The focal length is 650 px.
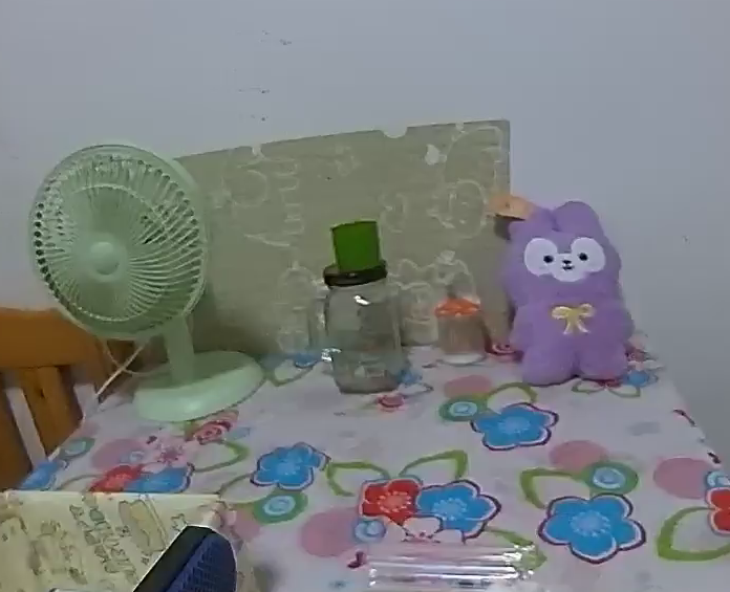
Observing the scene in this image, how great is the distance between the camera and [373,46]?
2.481 feet

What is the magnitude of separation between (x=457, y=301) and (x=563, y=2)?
1.270 feet

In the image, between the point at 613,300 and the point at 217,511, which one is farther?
the point at 613,300

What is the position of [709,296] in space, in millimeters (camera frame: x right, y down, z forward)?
(451, -6, 767)

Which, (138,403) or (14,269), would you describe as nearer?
(138,403)

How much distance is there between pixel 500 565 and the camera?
1.161 feet

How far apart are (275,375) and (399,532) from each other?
0.380m

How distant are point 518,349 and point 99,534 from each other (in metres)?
0.485

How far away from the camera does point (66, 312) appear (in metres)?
0.683

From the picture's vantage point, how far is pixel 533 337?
0.685 metres

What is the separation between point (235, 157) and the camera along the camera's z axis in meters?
0.826

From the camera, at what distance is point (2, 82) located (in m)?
0.844

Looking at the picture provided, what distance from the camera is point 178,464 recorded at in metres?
0.634

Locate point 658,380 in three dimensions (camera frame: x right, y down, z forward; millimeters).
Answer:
(316, 91, 646)

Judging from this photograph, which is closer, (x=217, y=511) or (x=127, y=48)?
(x=217, y=511)

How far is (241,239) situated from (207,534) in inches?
30.41

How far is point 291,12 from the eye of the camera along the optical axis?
759 mm

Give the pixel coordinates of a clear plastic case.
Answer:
(454, 564)
